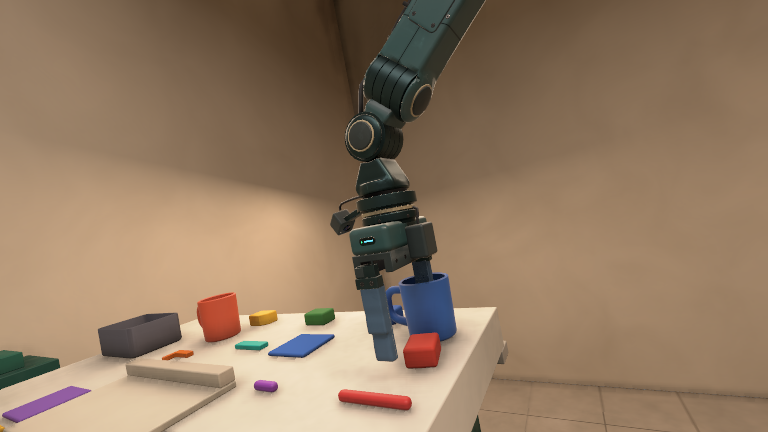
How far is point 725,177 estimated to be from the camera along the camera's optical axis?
4.433 ft

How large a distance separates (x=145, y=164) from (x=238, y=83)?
562 mm

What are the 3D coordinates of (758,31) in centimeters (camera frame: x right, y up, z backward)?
(145.8, 71.8, -127.6)

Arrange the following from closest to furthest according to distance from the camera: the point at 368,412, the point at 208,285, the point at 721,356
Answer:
1. the point at 368,412
2. the point at 208,285
3. the point at 721,356

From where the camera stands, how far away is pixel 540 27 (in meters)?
1.630

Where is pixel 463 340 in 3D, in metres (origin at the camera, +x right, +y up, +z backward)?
(0.096, -0.150, -0.396)

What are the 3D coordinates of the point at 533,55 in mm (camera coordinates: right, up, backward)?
(754, 810, -1654)

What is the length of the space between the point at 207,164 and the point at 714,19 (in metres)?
2.090

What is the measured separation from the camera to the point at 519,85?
5.561 ft

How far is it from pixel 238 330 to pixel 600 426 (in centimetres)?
153.3

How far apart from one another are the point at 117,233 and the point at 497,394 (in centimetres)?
179.6

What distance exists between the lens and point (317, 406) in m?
0.307

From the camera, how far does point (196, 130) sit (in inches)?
47.19

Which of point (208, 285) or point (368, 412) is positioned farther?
point (208, 285)

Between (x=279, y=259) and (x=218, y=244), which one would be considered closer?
(x=218, y=244)

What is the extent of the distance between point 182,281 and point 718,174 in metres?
2.102

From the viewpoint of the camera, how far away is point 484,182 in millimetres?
1816

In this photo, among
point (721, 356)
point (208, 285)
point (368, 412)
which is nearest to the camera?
point (368, 412)

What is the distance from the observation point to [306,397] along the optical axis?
0.328 metres

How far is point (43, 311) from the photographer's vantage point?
0.784 meters

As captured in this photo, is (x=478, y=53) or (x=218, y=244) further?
(x=478, y=53)

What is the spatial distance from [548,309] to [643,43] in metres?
1.307

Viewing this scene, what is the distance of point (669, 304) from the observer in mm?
1469
